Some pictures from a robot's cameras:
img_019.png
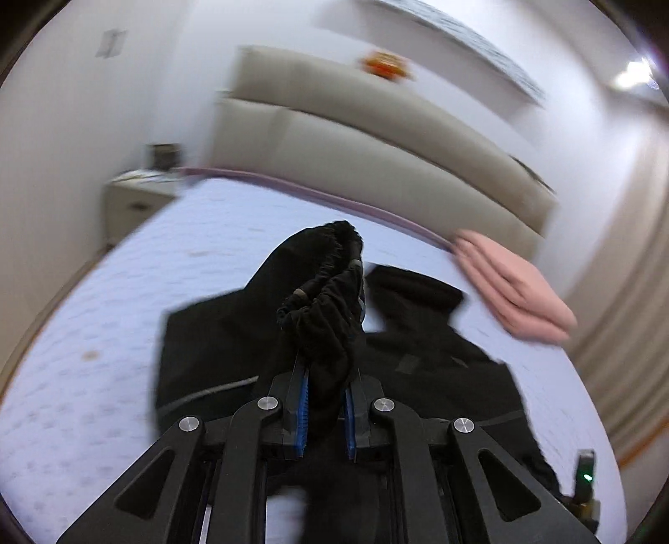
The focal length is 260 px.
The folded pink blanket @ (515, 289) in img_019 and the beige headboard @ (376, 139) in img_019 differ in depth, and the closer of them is the folded pink blanket.
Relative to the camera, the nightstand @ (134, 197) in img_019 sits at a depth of 83.0 cm.
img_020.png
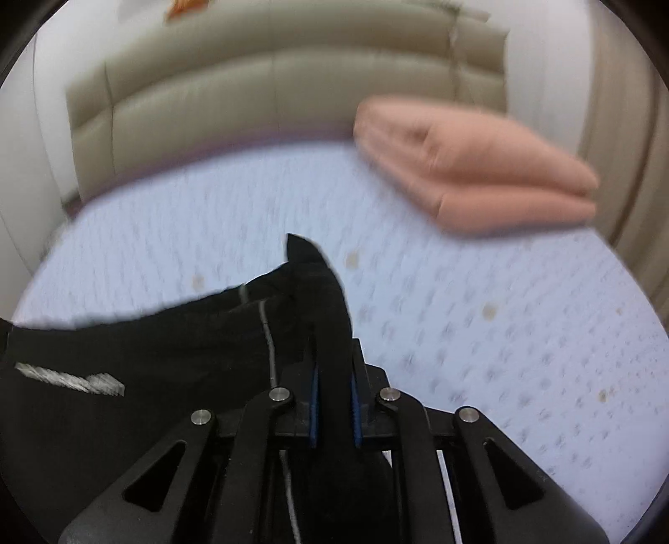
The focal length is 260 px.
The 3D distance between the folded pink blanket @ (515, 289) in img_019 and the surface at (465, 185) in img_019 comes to 55.8 cm.
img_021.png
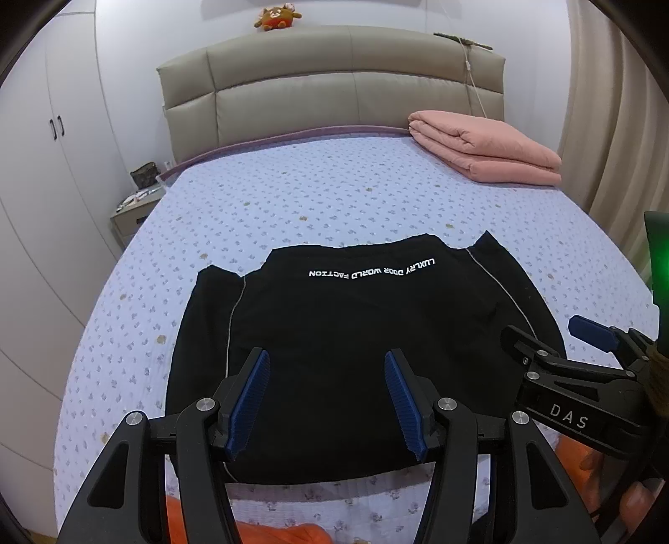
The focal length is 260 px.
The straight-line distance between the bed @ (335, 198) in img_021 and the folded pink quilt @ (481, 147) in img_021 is 55.9 cm.
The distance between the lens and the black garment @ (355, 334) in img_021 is 27.5 cm.
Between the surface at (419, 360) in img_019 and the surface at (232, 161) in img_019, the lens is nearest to the surface at (419, 360) in img_019.
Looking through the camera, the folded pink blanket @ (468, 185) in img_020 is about 37.5 cm away.
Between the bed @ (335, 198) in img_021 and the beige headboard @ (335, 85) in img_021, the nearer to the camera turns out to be the bed.
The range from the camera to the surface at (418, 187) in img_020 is 43.5 cm.
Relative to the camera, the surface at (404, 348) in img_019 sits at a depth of 43.3 cm.
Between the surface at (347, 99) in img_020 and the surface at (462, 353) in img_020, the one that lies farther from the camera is the surface at (347, 99) in img_020.
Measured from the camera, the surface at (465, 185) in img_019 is 100.6 cm away.
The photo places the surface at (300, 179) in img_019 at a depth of 93.5 cm.
